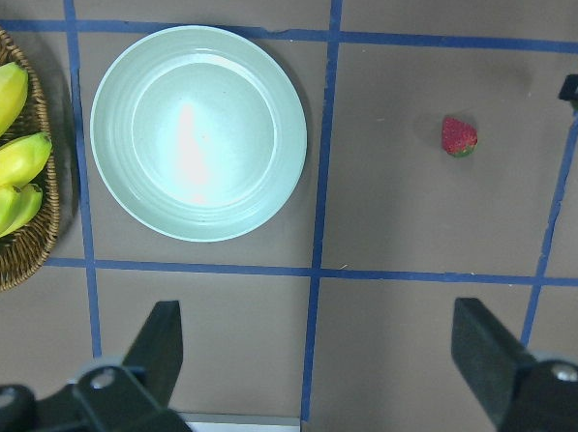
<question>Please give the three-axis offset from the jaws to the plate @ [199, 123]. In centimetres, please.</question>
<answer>left 9.7 / up 5.3 / forward 28.3</answer>
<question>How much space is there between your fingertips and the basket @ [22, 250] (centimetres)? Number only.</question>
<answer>39.4</answer>
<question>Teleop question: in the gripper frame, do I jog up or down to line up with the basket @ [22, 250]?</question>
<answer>down</answer>
